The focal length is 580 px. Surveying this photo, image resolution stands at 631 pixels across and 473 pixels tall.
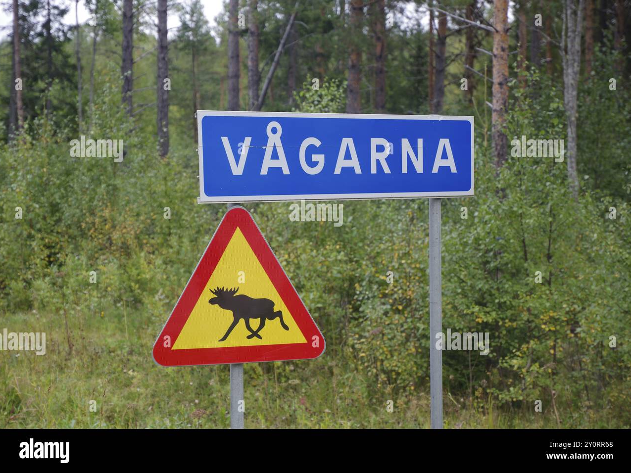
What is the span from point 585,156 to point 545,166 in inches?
412

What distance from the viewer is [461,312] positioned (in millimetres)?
6799

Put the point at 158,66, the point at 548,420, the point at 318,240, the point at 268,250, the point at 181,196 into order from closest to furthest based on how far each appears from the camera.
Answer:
the point at 268,250, the point at 548,420, the point at 318,240, the point at 181,196, the point at 158,66

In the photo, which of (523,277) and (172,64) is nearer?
(523,277)

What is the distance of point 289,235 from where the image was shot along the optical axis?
26.5ft

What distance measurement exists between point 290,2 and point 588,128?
29.8ft

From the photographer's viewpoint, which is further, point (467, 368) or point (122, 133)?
point (122, 133)

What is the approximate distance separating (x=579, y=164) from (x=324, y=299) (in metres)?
11.6

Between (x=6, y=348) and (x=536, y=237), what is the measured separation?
20.8 feet

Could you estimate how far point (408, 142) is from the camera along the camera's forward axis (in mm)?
3062

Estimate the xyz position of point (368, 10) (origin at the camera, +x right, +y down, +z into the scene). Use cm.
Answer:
(160, -676, 1748)

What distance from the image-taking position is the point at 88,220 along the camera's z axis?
10.9 meters

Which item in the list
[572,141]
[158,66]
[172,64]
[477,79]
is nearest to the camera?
[572,141]

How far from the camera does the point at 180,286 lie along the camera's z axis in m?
8.29

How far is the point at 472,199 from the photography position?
7462mm

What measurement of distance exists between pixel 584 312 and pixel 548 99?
11.7 metres

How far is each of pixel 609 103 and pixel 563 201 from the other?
11.3m

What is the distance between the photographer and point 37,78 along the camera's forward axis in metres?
28.2

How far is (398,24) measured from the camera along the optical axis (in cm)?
2307

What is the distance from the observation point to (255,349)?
2.72 meters

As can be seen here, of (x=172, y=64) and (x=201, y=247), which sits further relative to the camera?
(x=172, y=64)

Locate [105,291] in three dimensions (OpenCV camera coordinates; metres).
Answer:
(-3.37, 0.89, 9.39)

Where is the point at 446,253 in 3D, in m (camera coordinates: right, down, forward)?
(1.49, 0.19, 6.66)
